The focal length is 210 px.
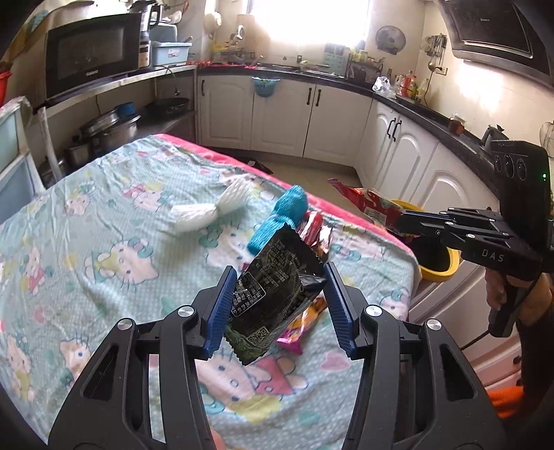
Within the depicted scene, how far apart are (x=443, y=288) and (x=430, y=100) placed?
5.145ft

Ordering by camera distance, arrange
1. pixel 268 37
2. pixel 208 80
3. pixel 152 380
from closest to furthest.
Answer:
pixel 152 380, pixel 208 80, pixel 268 37

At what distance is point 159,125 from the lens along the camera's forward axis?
1.069 metres

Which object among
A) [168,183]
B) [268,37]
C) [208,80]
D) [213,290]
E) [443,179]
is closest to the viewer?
[213,290]

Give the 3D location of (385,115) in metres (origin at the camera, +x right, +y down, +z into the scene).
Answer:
(0.663, -0.643, 1.066)

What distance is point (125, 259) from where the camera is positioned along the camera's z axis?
250 millimetres

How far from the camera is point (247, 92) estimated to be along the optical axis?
4.216 feet

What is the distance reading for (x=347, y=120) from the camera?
1.364 meters

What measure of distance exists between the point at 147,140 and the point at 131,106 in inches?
24.73

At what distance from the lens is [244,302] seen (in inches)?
4.23

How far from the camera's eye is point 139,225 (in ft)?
0.987

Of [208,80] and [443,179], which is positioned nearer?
[443,179]

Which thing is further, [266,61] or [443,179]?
[266,61]

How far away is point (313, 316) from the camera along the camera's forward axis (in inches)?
9.02

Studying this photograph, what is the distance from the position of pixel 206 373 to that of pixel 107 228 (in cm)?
28.4

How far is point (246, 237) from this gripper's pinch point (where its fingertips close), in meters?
0.193

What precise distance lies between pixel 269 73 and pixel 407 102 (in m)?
0.893

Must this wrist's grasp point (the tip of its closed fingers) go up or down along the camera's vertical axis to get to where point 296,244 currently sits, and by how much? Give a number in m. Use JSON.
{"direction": "up", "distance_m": 0.021}

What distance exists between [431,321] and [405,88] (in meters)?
1.832

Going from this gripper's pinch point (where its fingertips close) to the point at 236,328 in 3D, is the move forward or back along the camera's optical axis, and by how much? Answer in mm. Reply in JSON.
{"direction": "back", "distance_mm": 26}

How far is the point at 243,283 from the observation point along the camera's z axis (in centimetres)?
11.2

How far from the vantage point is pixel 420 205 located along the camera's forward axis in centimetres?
72.3

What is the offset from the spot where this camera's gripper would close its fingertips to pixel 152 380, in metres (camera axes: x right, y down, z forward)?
(-0.128, 0.130, 0.015)

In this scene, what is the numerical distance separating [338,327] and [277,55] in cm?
209.2

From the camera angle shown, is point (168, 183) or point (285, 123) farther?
point (285, 123)

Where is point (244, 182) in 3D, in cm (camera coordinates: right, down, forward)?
(-5.1, -6.2, 34.2)

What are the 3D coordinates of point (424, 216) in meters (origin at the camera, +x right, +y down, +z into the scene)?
(0.131, -0.003, 0.157)
